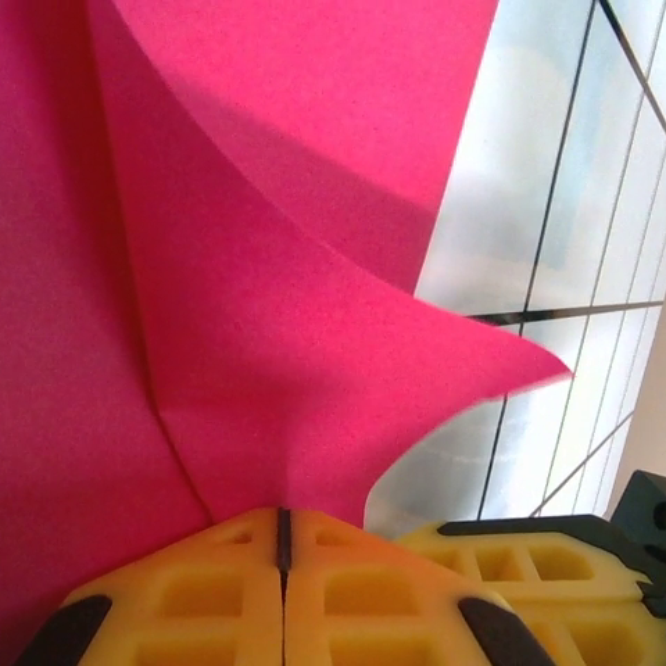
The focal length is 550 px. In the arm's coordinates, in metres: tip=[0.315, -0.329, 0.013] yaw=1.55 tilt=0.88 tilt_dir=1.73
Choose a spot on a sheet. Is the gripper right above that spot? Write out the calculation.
Sheet: at (251, 278)
Where the gripper would land: (266, 525)
Offset right in the image ~ -0.009 m
Offset up in the image ~ 0.047 m
Image right, in the arm's axes = (cos(yaw), sin(yaw)) = (cos(1.55), sin(1.55)) = (0.021, 1.000)
Image up, in the arm's axes = (-sin(yaw), cos(yaw)) = (-1.000, 0.021)
Move = offset right * image right + offset up * image up = -0.009 * (0.021, 1.000) + 0.047 * (-1.000, 0.021) = (-0.047, -0.008) m
Goal = tip + move = (0.315, -0.329) + (-0.047, -0.008) = (0.268, -0.337) m
Length of the move = sqrt((-0.047)**2 + (-0.008)**2) = 0.048 m
Lined up (within 0.02 m)? 0.048 >= 0.02, so no
